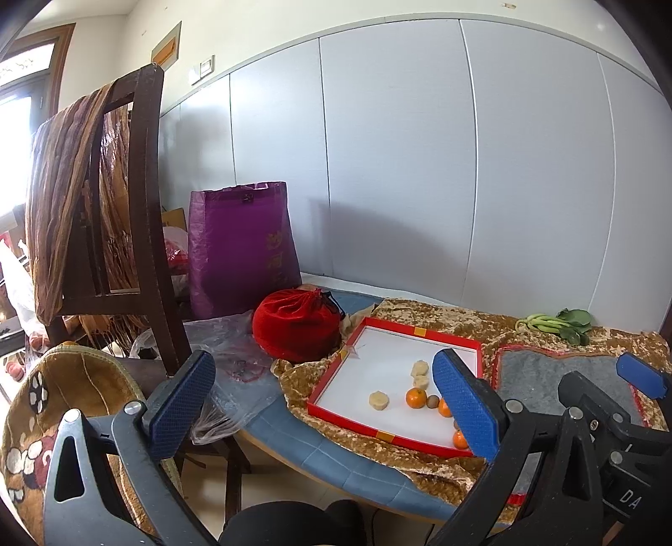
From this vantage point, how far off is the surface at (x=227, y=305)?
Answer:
Close to 53 cm.
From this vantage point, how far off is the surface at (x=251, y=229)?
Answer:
Close to 48 cm.
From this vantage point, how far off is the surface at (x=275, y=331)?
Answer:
Close to 46 cm.
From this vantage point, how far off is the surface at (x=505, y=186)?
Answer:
Close to 45 cm.
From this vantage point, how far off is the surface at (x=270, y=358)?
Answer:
Close to 47 cm.
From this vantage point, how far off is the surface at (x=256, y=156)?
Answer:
Close to 78 cm.
